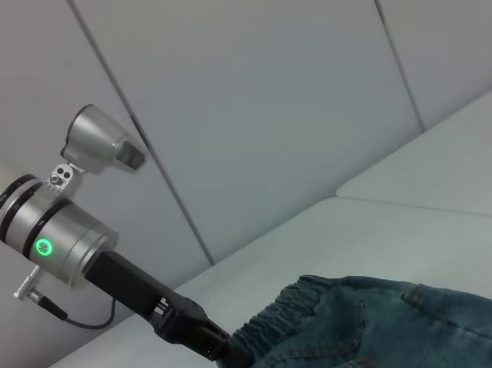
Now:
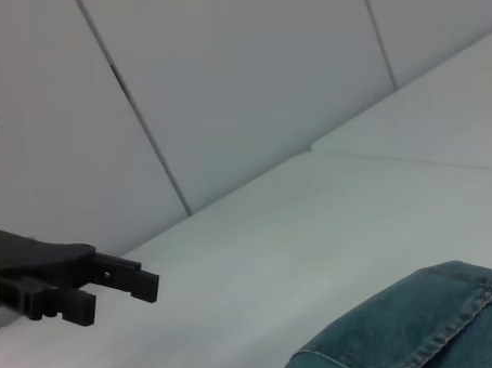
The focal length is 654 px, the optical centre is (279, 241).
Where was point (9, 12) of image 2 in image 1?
[27, 68]
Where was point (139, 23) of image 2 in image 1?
[158, 74]
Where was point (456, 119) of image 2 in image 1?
[487, 164]
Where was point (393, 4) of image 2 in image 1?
[418, 46]
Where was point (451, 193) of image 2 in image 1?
[484, 247]
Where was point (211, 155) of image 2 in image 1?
[233, 204]
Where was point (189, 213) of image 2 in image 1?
[211, 263]
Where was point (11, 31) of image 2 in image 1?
[30, 87]
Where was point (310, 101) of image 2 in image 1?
[334, 146]
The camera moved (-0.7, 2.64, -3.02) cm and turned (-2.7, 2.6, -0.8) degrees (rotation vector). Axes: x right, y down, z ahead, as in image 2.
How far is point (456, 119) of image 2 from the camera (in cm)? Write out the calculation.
In image 1: (487, 164)
Lens distortion: small
Corrected for the turn = (487, 164) rotated by (2.7, -2.6, 0.8) degrees = (457, 136)
Disparity in y = 136 − 119 = 17 px
Pixels from centre = 136 − 241 = -105 px
Depth = (focal length × move down − pixels from centre × move ahead) ÷ disparity = (654 × 2.64 − (-105) × (-3.02)) ÷ 17 = (1726.56 − 317.1) ÷ 17 = 1409.46 ÷ 17 = 82.9 cm
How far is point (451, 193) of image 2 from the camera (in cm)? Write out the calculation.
In image 1: (484, 247)
Lens distortion: small
Corrected for the turn = (484, 247) rotated by (2.7, -2.6, 0.8) degrees = (452, 219)
Disparity in y = 219 − 193 = 26 px
Pixels from centre = 219 − 241 = -22 px
Depth = (focal length × move down − pixels from centre × move ahead) ÷ disparity = (654 × 2.64 − (-22) × (-3.02)) ÷ 26 = (1726.56 − 66.44) ÷ 26 = 1660.12 ÷ 26 = 63.9 cm
